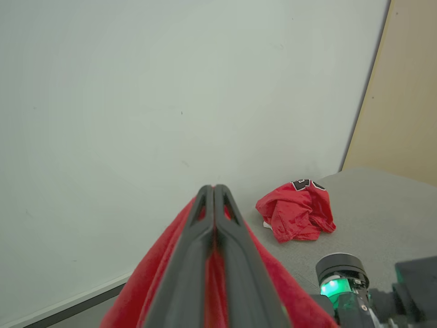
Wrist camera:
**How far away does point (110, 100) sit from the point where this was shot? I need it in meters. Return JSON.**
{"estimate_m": 0.529}

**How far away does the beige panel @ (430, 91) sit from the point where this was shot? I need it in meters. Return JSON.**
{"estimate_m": 1.103}

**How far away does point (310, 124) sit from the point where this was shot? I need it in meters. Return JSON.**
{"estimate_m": 1.181}

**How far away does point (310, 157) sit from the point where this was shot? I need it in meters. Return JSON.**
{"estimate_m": 1.303}

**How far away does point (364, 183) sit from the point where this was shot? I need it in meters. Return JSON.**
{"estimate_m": 0.832}

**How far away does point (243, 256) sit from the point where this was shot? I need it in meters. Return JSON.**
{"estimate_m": 0.067}

